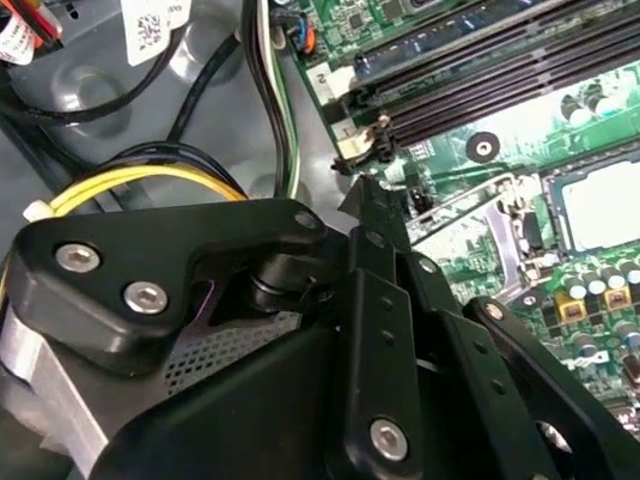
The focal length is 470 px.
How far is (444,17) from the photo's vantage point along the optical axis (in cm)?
14.2

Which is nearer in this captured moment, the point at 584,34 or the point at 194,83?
the point at 584,34

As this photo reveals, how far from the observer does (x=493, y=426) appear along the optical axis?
0.074 m

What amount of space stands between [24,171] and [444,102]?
6.28 inches

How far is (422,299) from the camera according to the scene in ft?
0.366

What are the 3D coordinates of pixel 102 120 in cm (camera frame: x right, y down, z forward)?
(-8.7, -4.8, 19.1)

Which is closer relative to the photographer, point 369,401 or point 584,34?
point 369,401

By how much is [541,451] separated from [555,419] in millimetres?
27

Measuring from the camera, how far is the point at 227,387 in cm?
6.8

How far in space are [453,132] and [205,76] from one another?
92 millimetres

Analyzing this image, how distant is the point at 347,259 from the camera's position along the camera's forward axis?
0.359 ft

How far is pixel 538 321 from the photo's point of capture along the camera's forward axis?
0.210 metres

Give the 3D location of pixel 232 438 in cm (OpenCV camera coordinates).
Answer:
(-1.1, 2.6, 6.1)

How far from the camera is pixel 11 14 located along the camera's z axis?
4.17 inches

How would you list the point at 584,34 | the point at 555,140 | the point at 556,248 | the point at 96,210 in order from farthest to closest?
the point at 96,210
the point at 556,248
the point at 555,140
the point at 584,34

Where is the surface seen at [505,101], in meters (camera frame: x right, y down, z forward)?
(0.062, -0.046, 0.155)

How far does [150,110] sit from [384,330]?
0.472 feet

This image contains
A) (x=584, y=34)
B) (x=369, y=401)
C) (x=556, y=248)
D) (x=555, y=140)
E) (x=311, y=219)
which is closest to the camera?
(x=369, y=401)

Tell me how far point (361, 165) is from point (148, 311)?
10.9cm

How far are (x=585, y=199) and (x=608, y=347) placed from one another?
88mm

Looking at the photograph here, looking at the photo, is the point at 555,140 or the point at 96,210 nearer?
the point at 555,140

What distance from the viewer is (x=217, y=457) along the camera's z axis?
0.058 m

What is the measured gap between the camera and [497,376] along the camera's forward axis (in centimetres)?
8.7
